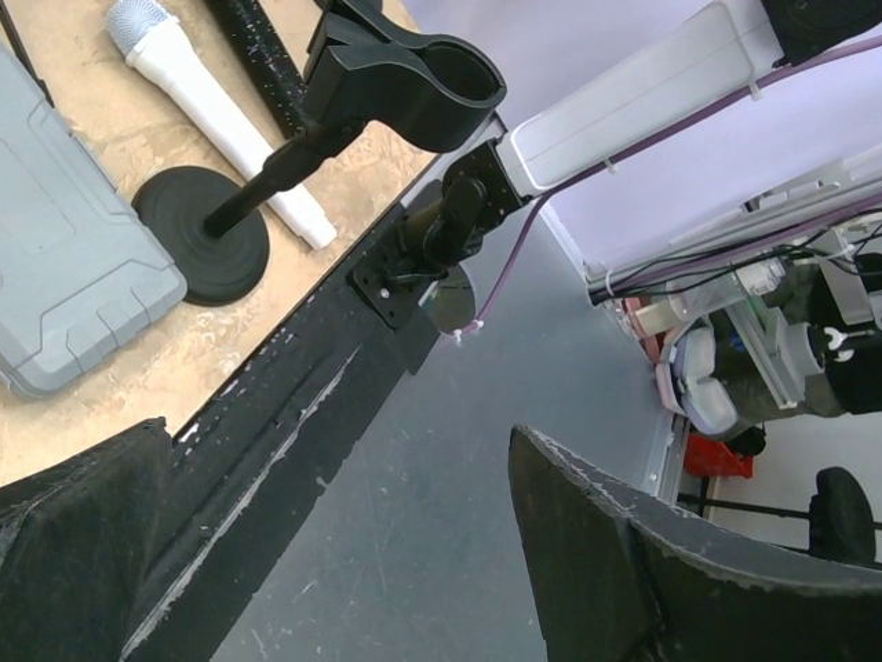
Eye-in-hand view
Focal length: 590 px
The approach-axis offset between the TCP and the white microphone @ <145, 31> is 13.9in.
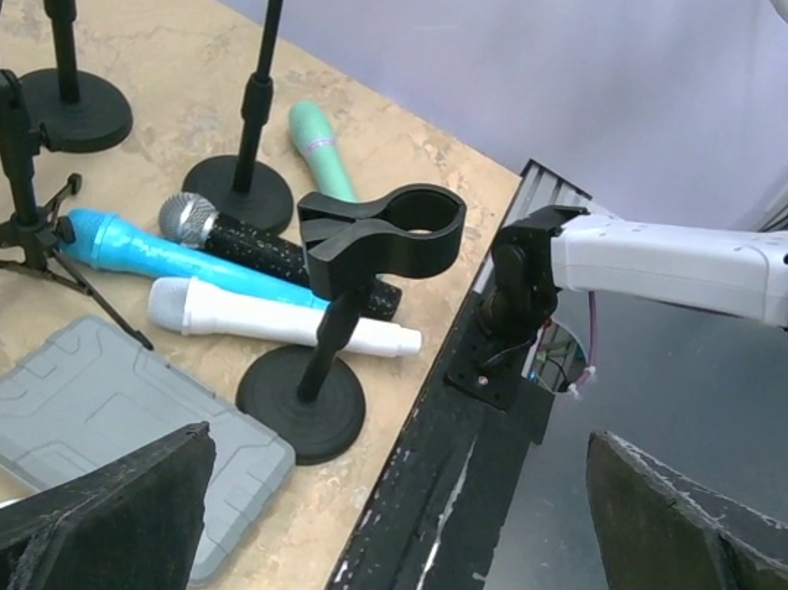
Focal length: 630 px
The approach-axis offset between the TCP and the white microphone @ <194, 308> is 11.0in.
